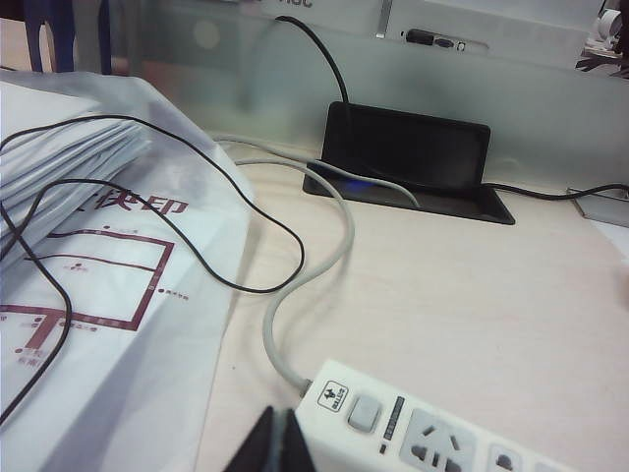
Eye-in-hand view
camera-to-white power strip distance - 22.9 centimeters.
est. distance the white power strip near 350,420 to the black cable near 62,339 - 16.8 centimeters.
